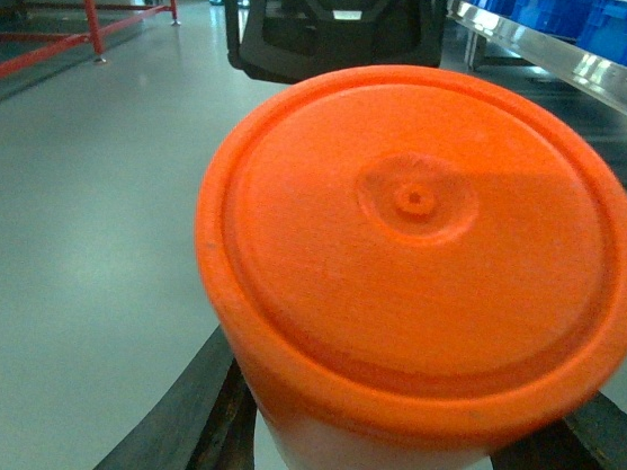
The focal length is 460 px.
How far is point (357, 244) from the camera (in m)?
0.061
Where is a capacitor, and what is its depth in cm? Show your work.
Pixel: (419, 246)
Edges: (335, 72), (509, 443)
Apparent size = sqrt((509 - 335)^2 + (443 - 72)^2) = 410 px
True size: about 5.7 cm
Distance from the camera = focal length * true size / apparent size = 460 * 5.7 / 410 = 6.4 cm
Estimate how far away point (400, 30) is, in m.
1.014
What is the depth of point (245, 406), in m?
0.077
